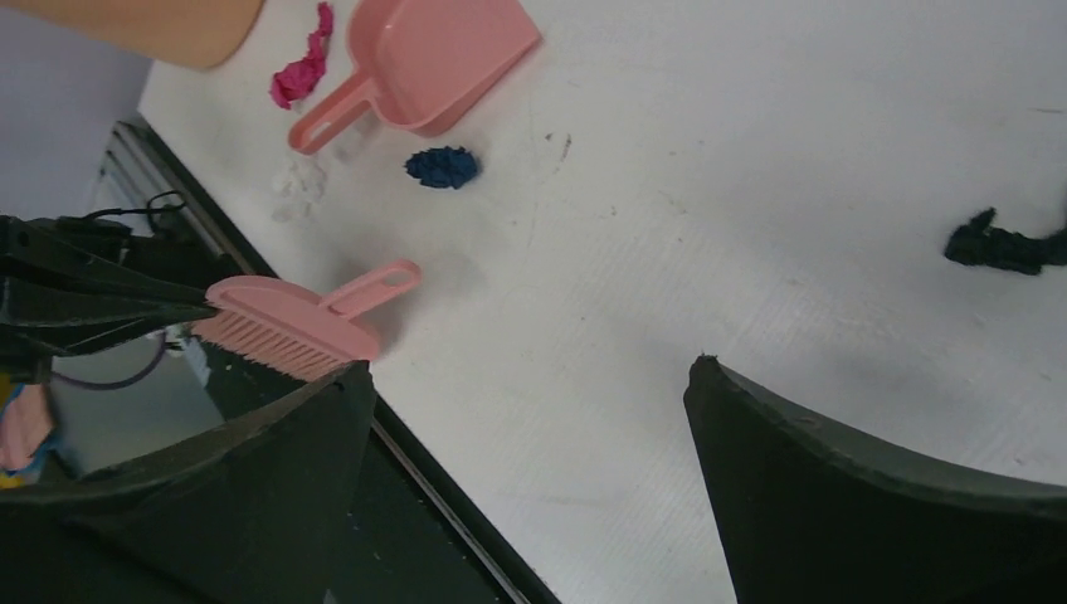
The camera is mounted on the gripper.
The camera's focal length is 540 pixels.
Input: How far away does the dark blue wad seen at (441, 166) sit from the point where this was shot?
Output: Approximately 38.3 centimeters
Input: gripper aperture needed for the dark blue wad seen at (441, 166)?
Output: Approximately 2.8 centimeters
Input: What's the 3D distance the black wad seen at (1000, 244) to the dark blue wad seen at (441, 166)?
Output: Approximately 31.3 centimeters
